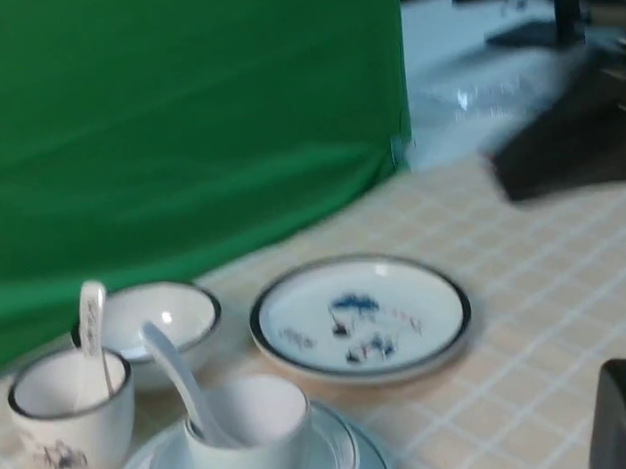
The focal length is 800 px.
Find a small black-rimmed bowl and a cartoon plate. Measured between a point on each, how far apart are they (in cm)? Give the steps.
Small black-rimmed bowl: at (176, 305), depth ≈ 66.2 cm
Cartoon plate: at (362, 317), depth ≈ 71.2 cm
Difference in the image plane ≈ 15.5 cm
Depth difference = 71.2 − 66.2 = 5.0 cm
Total distance = √(difference in the image plane² + depth difference²) = √(15.5² + 5.0²) = 16.3 cm
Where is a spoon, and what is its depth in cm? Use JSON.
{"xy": [160, 348], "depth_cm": 44.4}
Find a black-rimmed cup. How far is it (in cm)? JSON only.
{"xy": [73, 437], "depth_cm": 49.5}
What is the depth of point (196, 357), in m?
0.601
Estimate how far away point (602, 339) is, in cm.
67.9
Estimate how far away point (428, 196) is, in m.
0.952
